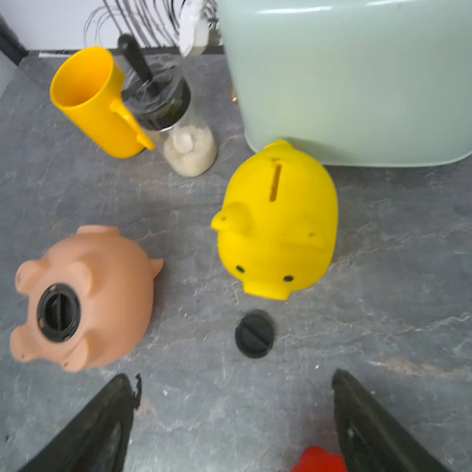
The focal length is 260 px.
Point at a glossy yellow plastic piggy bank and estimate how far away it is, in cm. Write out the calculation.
Pixel: (274, 223)
Edges: (237, 168), (321, 277)
Size in pixels = sqrt((321 - 237)^2 + (277 - 168)^2) = 138 px
Physical size ≈ 10.1 cm
Depth = focal length * physical size / size in pixels = 260 * 10.1 / 138 = 19.0 cm
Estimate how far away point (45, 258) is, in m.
0.221
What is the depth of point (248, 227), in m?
0.181
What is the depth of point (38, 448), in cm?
28.0
